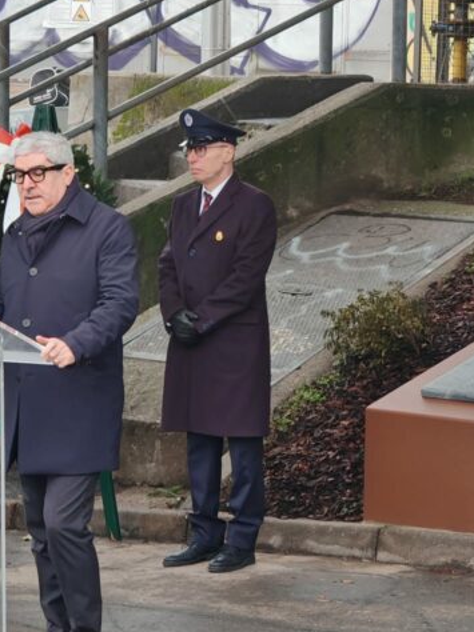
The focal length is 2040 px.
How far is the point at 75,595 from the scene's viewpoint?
23.2 feet

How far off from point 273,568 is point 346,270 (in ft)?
9.89

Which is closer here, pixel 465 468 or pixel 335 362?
pixel 465 468

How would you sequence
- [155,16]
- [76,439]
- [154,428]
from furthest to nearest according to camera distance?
[155,16]
[154,428]
[76,439]

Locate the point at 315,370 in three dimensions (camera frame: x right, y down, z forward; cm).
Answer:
(41, 28, 1056)

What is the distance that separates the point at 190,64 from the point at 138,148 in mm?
15508

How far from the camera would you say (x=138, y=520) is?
971 cm

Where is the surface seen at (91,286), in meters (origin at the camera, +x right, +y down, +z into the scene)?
(-0.51, -0.11, 7.24)

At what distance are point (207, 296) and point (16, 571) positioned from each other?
146 cm

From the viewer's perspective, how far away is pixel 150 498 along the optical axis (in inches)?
396

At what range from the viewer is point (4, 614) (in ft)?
21.8

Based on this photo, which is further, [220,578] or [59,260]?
[220,578]

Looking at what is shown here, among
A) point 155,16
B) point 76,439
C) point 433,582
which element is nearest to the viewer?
point 76,439

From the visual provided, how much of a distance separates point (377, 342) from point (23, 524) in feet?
6.48

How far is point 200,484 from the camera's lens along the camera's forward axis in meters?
9.10

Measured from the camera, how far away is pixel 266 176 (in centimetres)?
1218

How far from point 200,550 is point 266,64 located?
20643mm

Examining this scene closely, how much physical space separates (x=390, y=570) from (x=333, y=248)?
11.2 feet

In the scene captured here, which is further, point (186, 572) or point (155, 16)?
point (155, 16)

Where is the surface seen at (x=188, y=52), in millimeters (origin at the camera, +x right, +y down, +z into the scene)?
(-680, -3712, 28671)

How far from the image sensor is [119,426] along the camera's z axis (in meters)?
7.20

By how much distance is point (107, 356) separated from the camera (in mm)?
7232

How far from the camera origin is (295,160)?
1231 centimetres
